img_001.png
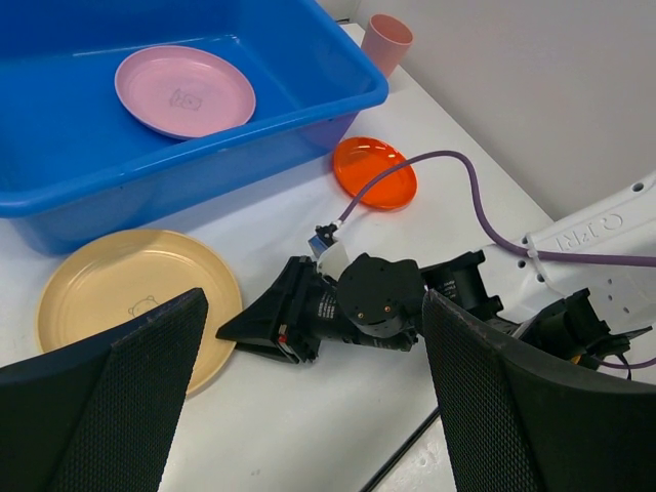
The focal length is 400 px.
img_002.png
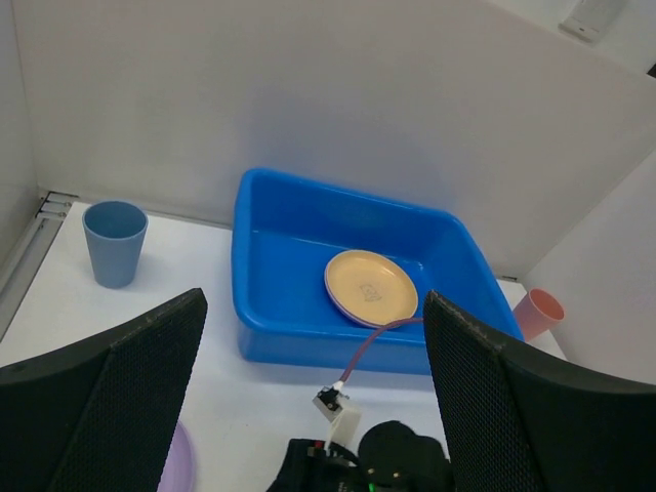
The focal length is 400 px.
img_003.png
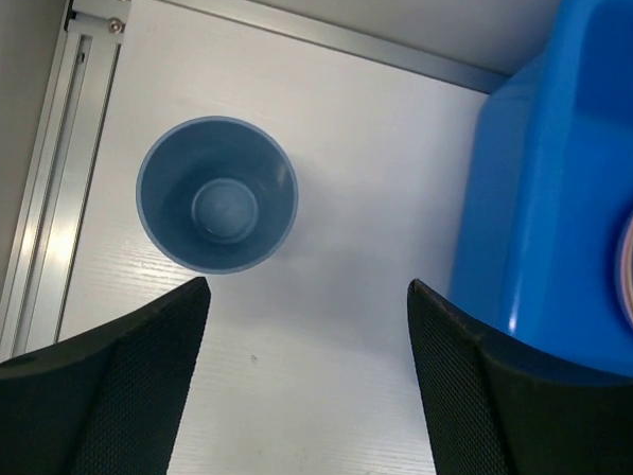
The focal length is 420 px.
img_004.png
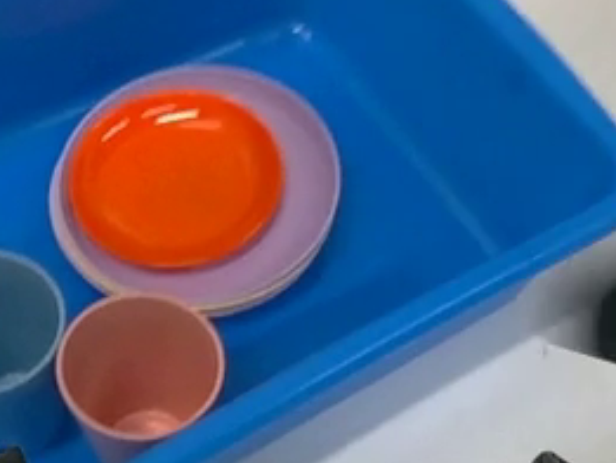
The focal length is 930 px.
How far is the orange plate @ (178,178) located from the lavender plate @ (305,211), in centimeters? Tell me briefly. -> Close to 10 cm.
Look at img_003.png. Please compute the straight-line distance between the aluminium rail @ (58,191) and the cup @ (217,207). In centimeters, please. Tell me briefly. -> Looks like 13 cm.
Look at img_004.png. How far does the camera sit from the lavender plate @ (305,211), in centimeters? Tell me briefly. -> Roughly 67 cm.
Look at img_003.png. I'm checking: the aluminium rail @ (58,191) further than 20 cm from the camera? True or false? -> true
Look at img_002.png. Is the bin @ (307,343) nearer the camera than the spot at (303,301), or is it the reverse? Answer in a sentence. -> That's the bin @ (307,343).
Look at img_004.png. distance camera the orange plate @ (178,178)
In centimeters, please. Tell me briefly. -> 68 cm from the camera.
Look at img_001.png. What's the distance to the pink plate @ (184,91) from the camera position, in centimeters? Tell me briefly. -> Approximately 60 cm.
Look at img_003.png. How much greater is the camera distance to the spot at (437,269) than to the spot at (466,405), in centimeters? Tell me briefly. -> About 30 cm.
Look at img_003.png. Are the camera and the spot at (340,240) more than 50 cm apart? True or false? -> false
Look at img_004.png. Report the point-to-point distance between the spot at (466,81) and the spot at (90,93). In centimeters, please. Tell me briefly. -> Close to 29 cm.
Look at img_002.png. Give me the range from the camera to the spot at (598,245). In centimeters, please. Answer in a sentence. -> That's 96 cm.
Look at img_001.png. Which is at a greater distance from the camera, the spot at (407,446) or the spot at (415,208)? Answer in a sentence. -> The spot at (415,208) is the farther one.
